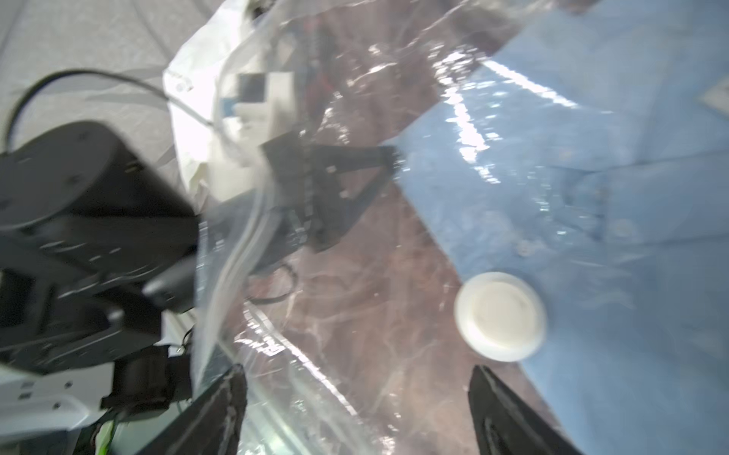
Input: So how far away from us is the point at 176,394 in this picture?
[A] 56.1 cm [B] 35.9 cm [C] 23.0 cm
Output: B
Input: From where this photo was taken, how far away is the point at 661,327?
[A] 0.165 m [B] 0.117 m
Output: A
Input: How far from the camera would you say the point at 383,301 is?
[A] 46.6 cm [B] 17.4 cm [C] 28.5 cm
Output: C
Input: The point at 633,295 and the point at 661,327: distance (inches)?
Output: 0.9 in.
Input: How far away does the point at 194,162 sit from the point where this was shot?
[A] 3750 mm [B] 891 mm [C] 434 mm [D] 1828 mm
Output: C
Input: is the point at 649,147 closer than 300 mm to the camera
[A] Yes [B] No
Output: A
